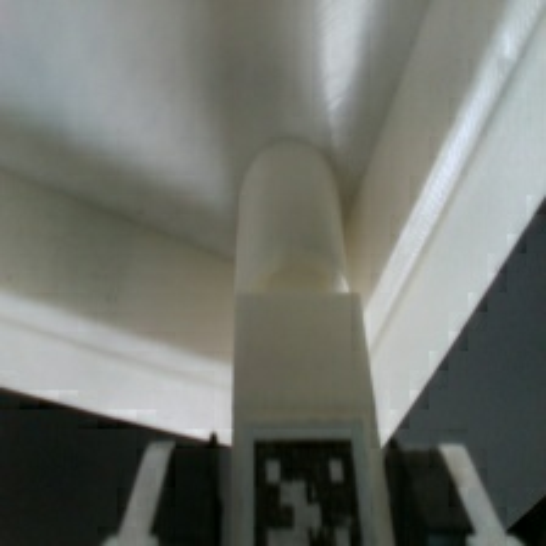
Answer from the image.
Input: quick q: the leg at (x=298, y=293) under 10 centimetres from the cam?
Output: Yes
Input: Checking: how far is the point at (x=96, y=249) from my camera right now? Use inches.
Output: 4.5
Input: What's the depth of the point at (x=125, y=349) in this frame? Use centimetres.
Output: 11.2
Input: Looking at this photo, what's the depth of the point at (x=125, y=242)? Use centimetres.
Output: 12.0
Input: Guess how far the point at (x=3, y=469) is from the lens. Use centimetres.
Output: 20.3
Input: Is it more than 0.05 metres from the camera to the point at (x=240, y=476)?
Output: Yes
